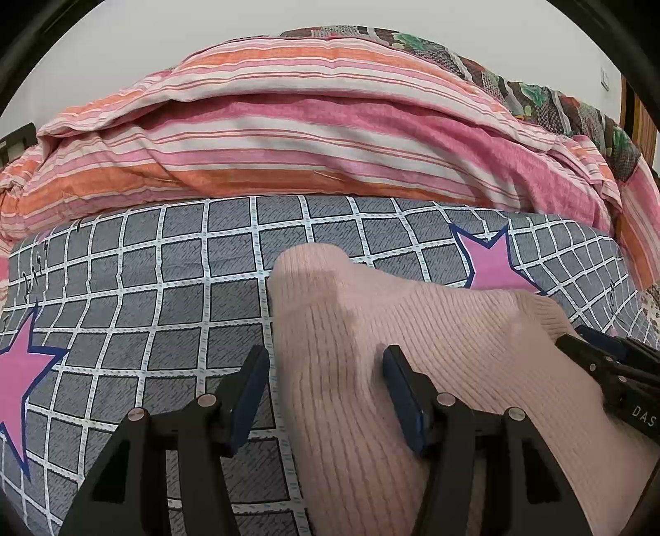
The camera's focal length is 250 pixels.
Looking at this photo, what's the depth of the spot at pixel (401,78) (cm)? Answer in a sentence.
It's roughly 17.8 cm from the lens.
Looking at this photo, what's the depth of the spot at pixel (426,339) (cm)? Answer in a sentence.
It's roughly 12.5 cm from the lens.
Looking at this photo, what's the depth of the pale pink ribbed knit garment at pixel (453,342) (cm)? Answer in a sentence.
It's roughly 12.4 cm from the lens.
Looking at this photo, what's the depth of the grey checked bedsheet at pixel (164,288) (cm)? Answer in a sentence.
It's roughly 16.6 cm from the lens.
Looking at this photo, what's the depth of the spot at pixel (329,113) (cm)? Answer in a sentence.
It's roughly 19.2 cm from the lens.
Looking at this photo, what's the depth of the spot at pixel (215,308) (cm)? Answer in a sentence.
It's roughly 16.4 cm from the lens.
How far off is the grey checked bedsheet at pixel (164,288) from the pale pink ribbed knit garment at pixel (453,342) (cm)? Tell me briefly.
Somewhere around 20.0 cm.
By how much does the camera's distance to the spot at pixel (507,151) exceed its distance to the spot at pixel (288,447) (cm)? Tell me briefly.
Around 10.5 cm deeper.
